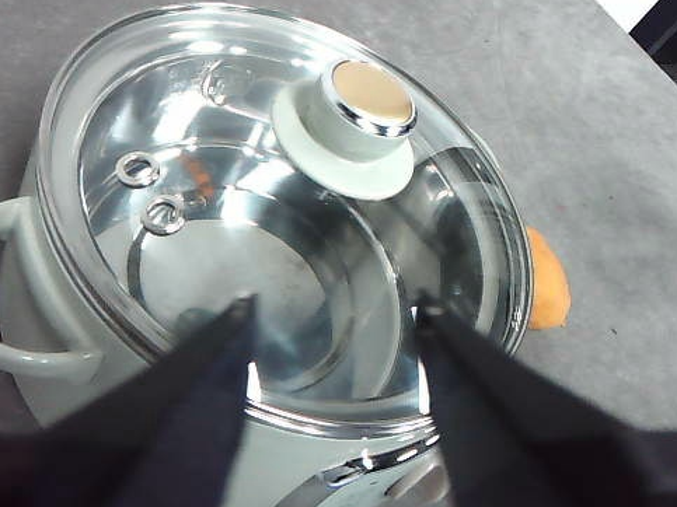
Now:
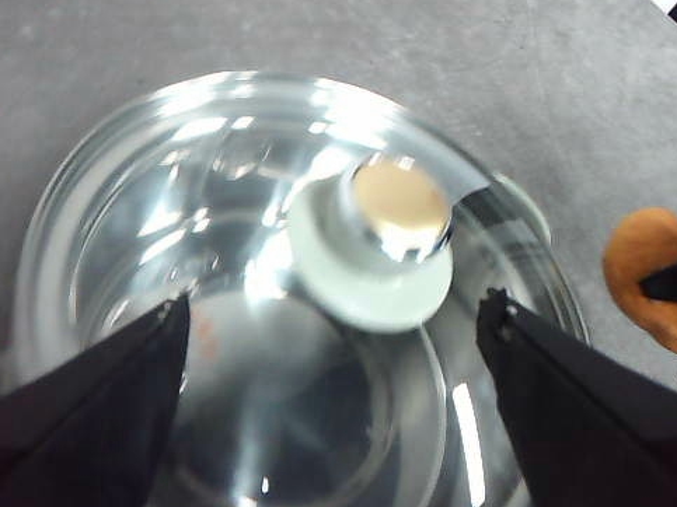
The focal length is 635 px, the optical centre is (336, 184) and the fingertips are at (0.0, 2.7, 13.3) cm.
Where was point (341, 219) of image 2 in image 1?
[324, 101]
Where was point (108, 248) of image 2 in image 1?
[110, 147]
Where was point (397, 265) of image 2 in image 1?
[367, 148]
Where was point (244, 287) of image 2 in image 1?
[221, 214]
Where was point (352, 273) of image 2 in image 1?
[329, 155]
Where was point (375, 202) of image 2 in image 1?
[352, 91]
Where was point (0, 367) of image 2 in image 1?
[19, 217]
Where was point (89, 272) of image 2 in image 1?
[94, 160]
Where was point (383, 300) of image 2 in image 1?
[353, 177]
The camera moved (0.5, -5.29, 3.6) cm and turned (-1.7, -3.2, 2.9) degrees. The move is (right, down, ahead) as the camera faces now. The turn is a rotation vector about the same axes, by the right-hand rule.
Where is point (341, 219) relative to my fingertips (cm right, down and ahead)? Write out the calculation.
Match in image 1: (324, 101)
Lens distortion: small
Without the rotation = (324, 101) rotated by (1.7, 3.2, -2.9) degrees = (355, 82)
Shift in y = 82 − 219 = -137 px
Pixels from centre = 82 − 184 = -102 px
Depth = (focal length × move down − pixels from centre × move ahead) ÷ shift = (635 × (-5.29) − (-102) × 3.6) ÷ (-137) = (-3359.15 − (-367.2)) ÷ (-137) = -2991.95 ÷ (-137) = 21.8 cm
Right of the camera = (x − centre x) × depth ÷ focal length = (341 − 336) × 21.8 ÷ 635 = 0.2 cm
Down from the camera = (y − centre y) × depth ÷ focal length = (219 − 184) × 21.8 ÷ 635 = 1.2 cm
From the fingertips = (right, down, depth) − fingertips = (0.2, 1.2, 21.8) − (0.0, 2.7, 13.3) = (0.2, -1.5, 8.5) cm
Between the fingers? no
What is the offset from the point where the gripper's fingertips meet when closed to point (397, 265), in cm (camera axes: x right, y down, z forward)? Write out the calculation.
Match in image 1: (367, 148)
Lens distortion: small
Without the rotation = (367, 148) rotated by (1.7, 3.2, -2.9) degrees = (400, 126)
Shift in y = 126 − 265 = -139 px
Pixels from centre = 126 − 184 = -58 px
Depth = (focal length × move down − pixels from centre × move ahead) ÷ shift = (635 × (-5.29) − (-58) × 3.6) ÷ (-139) = (-3359.15 − (-208.8)) ÷ (-139) = -3150.35 ÷ (-139) = 22.7 cm
Right of the camera = (x − centre x) × depth ÷ focal length = (397 − 336) × 22.7 ÷ 635 = 2.2 cm
Down from the camera = (y − centre y) × depth ÷ focal length = (265 − 184) × 22.7 ÷ 635 = 2.9 cm
From the fingertips = (right, down, depth) − fingertips = (2.2, 2.9, 22.7) − (0.0, 2.7, 13.3) = (2.2, 0.2, 9.4) cm
Between the fingers? no
